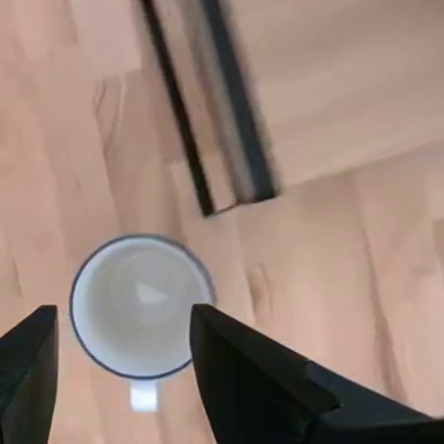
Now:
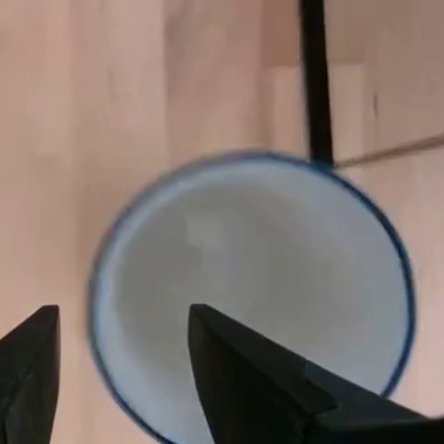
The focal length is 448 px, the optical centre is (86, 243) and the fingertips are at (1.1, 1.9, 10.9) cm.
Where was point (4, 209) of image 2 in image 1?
[26, 270]
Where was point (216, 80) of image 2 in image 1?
[138, 174]
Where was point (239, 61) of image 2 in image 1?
[149, 161]
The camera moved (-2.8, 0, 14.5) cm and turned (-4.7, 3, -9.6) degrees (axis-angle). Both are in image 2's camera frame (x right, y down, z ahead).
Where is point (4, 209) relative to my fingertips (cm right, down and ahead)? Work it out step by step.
Match in image 1: (26, 270)
Lens distortion: small, but there's too little parallax to triangulate reliably
Depth by eye ≈ 23.1 cm
Right of the camera = (x - centre x) × depth / focal length = (4 - 86) × 23.1 / 448 = -4.2 cm
Down from the camera = (y - centre y) × depth / focal length = (209 - 243) × 23.1 / 448 = -1.8 cm
From the fingertips = (right, down, depth) - fingertips = (-4.2, -1.8, 23.1) - (1.1, 1.9, 10.9) = (-5.3, -3.7, 12.2) cm
Between the fingers? no
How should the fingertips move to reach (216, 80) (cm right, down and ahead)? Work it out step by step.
Match in image 1: (138, 174)
Lens distortion: small
With the camera's turn undone = (138, 174) rotated by (4.7, -3, 9.6) degrees = (129, 144)
Shift in x = 129 - 216 = -87 px
Pixels from centre = 129 - 86 = 43 px
Depth = (focal length × move right - pixels from centre × move ahead) / shift = (448 × (-2.8) - 43 × 14.5) / (-87) = (-1254.4 - 623.5) / (-87) = -1877.9 / (-87) = 21.6 cm
Right of the camera = (x - centre x) × depth / focal length = (216 - 86) × 21.6 / 448 = 6.3 cm
Down from the camera = (y - centre y) × depth / focal length = (80 - 243) × 21.6 / 448 = -7.9 cm
From the fingertips = (right, down, depth) - fingertips = (6.3, -7.9, 21.6) - (1.1, 1.9, 10.9) = (5.2, -9.8, 10.7) cm
Between the fingers? no
